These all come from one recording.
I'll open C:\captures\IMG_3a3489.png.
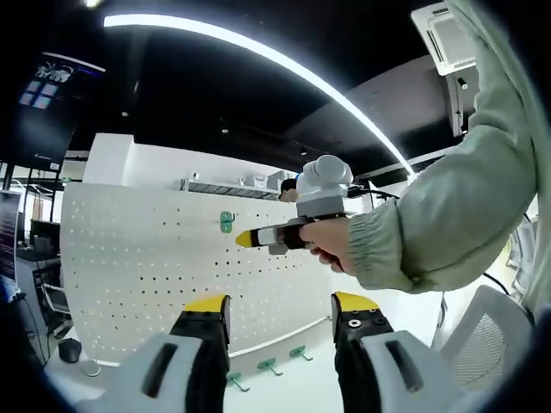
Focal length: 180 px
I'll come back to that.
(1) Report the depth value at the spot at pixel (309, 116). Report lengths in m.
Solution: The camera is separated from the spot at pixel (309, 116) by 2.64 meters.
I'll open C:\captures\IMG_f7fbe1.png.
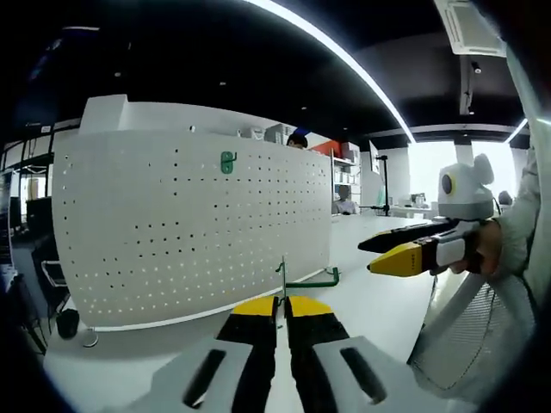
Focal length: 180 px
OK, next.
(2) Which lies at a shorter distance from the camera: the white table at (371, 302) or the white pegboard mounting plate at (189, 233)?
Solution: Comparing the white table at (371, 302) and the white pegboard mounting plate at (189, 233), the smaller distance from the camera belongs to the white pegboard mounting plate.
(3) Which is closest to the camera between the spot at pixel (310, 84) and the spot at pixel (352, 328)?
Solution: Out of the spot at pixel (310, 84) and the spot at pixel (352, 328), closest to the camera is the spot at pixel (352, 328).
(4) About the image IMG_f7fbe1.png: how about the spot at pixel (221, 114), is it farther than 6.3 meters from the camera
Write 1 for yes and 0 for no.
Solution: 0
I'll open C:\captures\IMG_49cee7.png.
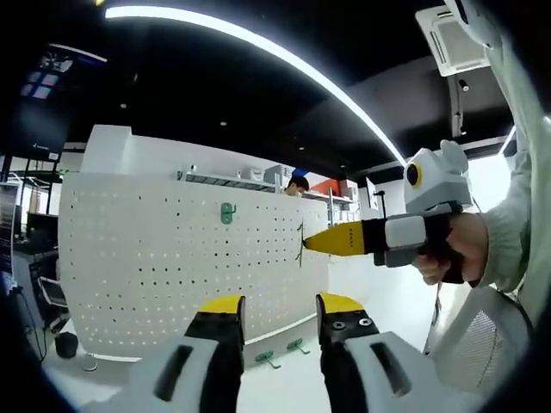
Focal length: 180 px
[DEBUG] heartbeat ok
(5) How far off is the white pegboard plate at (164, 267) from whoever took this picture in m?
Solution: The scene depth at the white pegboard plate at (164, 267) is 0.27 meters.
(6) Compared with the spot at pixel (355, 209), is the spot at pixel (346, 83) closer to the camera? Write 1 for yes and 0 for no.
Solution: 1
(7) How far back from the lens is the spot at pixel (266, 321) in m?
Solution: The spot at pixel (266, 321) is at a depth of 0.39 meters.
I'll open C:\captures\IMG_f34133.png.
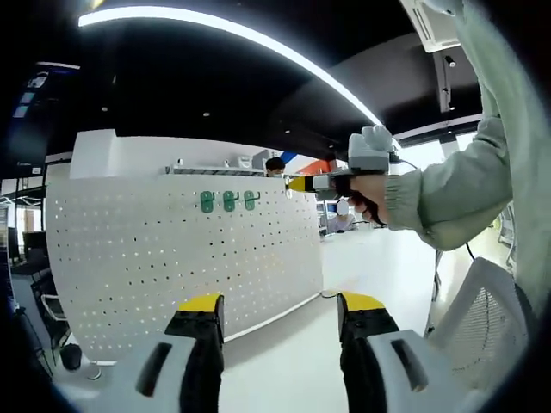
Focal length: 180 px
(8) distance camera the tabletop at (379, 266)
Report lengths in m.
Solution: Relative to the camera, the tabletop at (379, 266) sits at a depth of 0.68 meters.
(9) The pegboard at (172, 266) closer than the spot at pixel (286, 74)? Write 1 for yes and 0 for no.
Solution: 1
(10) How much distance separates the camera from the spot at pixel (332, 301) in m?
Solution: In this image, the depth of the spot at pixel (332, 301) is roughly 0.48 meters.
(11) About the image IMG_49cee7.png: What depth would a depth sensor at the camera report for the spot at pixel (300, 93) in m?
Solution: As far as I can tell, the spot at pixel (300, 93) is 2.19 meters from the camera.
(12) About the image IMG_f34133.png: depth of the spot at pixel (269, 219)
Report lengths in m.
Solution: The spot at pixel (269, 219) is at a depth of 0.45 meters.
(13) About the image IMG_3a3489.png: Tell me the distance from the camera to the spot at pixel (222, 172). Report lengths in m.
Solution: The scene depth at the spot at pixel (222, 172) is 3.03 meters.
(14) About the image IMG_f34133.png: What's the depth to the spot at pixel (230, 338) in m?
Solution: Relative to the camera, the spot at pixel (230, 338) sits at a depth of 0.33 meters.
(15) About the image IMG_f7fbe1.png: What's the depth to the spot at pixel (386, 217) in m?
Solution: The distance from the camera to the spot at pixel (386, 217) is 1.78 meters.
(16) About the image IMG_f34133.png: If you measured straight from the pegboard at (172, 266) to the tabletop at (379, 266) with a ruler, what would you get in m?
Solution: The distance of the pegboard at (172, 266) from the tabletop at (379, 266) is about 0.76 meters.
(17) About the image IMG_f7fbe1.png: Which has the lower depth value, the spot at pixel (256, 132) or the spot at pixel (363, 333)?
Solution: Comparing how far the spot at pixel (256, 132) and the spot at pixel (363, 333) are from the camera, the nearer is the spot at pixel (363, 333).
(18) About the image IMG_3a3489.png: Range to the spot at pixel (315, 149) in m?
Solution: Measured from the camera, the spot at pixel (315, 149) is 3.55 meters away.
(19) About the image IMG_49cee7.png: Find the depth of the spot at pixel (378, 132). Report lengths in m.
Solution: From the lens, the spot at pixel (378, 132) is about 2.56 meters away.
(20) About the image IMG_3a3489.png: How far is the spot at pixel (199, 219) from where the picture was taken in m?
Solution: Looking through the camera, the spot at pixel (199, 219) is about 0.33 meters away.
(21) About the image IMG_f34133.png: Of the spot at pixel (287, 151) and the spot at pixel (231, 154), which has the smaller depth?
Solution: Between the spot at pixel (231, 154) and the spot at pixel (287, 151), the nearer to the camera turns out to be the spot at pixel (231, 154).
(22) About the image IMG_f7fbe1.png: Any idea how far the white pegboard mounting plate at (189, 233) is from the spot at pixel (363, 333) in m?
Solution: As the crow flies, the white pegboard mounting plate at (189, 233) to the spot at pixel (363, 333) is 0.37 meters.
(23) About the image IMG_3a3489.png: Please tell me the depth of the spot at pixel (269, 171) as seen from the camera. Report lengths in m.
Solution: The camera's distance to the spot at pixel (269, 171) comes out to 3.65 meters.
